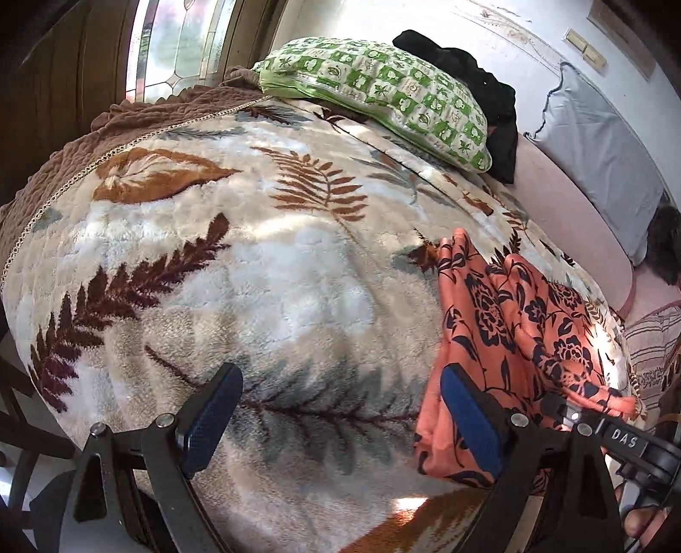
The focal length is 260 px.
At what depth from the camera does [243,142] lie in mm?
294

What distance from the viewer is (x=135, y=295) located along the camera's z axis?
0.13 metres

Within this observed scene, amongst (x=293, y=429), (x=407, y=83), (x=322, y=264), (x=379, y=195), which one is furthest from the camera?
(x=407, y=83)

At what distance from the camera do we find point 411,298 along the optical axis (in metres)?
0.21

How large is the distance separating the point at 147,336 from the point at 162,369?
2.3 cm

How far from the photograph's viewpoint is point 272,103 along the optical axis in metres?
0.43

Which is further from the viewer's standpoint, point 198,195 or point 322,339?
point 198,195

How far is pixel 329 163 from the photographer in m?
0.32

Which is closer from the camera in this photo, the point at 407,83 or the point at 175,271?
the point at 175,271

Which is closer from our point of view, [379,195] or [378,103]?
[379,195]

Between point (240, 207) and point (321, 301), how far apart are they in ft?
0.36

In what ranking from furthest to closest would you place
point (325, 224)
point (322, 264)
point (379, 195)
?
1. point (379, 195)
2. point (325, 224)
3. point (322, 264)

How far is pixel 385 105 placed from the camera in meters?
0.41

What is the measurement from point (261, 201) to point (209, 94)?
364 mm

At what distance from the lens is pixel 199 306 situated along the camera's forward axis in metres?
0.14

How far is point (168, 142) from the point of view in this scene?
0.783ft

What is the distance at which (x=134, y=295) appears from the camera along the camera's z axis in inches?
5.05

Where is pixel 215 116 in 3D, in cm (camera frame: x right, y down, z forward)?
(-19.2, -25.2, 32.1)

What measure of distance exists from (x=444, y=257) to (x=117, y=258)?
0.28 metres

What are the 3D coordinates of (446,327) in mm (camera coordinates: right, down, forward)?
(81, 38, 187)

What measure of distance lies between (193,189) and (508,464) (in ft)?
0.87

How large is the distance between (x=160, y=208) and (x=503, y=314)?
0.32m

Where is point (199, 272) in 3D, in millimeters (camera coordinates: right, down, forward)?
(-93, -4, 156)
